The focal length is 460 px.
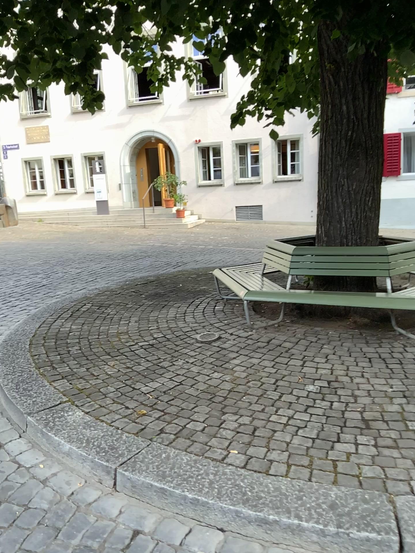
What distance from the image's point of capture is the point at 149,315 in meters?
4.86

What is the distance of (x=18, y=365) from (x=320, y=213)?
3.11 m

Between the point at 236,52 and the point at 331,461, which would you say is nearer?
the point at 331,461

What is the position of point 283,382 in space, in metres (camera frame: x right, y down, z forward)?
(0.51, 0.71, 3.08)

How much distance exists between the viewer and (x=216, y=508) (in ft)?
6.34

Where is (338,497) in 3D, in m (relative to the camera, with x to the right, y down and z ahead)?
(0.54, 0.91, 1.91)

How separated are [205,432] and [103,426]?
57cm

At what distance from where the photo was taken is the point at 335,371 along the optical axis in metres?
3.20

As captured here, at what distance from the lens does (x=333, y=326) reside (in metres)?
4.17

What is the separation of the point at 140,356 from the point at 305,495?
2014 mm

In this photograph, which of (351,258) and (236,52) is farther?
(236,52)

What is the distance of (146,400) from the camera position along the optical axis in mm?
2889

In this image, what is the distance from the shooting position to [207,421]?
2589mm

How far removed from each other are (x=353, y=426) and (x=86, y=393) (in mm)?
1653

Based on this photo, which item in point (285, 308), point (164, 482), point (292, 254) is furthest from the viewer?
point (285, 308)

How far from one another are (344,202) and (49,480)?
349 centimetres

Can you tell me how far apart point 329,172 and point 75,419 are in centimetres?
324

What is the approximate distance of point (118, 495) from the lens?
6.94ft

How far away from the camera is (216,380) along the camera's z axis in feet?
10.4

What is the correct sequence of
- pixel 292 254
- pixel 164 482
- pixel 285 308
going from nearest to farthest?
pixel 164 482
pixel 292 254
pixel 285 308

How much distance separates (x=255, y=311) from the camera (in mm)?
4758

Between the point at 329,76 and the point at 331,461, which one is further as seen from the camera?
the point at 329,76

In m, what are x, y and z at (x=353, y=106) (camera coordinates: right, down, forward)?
(1.36, -1.58, 4.29)
